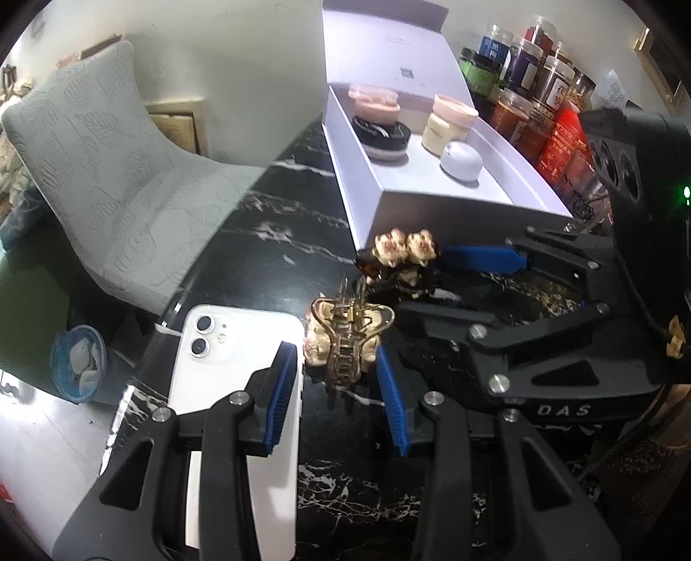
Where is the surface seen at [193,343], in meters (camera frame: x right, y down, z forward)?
(-0.081, 0.038, 0.130)

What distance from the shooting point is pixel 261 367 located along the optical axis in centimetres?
13.1

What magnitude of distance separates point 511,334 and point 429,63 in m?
0.412

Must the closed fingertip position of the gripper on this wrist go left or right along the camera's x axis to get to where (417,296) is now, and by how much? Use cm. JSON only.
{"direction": "right", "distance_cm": 4.8}

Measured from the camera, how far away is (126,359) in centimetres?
70.6

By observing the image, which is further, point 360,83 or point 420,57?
point 420,57

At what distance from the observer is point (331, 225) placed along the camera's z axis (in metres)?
0.205

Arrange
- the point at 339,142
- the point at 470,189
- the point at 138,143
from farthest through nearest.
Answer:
the point at 138,143
the point at 470,189
the point at 339,142

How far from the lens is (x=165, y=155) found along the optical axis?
58.9cm

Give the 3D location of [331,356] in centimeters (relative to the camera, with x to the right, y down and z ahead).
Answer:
(-0.3, 3.9, 12.4)

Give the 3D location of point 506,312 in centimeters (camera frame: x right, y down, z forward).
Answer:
(13.6, 2.9, 18.2)

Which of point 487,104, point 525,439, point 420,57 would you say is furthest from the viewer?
point 487,104

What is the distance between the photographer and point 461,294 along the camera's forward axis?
0.185 metres

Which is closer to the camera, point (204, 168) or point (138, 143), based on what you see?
point (138, 143)

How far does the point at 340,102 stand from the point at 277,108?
404mm

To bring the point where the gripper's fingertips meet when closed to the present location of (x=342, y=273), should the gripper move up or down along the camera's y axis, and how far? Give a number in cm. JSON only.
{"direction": "up", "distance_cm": 3.7}

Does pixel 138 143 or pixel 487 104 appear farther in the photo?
pixel 138 143

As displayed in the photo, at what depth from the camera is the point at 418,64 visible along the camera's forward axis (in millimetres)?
286

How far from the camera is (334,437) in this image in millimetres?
121

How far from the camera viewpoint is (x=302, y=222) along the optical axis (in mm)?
203

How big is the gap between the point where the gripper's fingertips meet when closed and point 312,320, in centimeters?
1.9

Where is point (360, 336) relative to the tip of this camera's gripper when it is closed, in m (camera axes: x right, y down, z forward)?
(0.012, -0.005, -0.003)

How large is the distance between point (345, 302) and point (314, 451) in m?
0.082

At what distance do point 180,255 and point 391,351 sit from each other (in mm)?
536

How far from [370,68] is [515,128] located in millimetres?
252

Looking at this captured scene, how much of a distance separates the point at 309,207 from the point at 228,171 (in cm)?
59.4

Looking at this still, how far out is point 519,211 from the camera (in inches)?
6.68
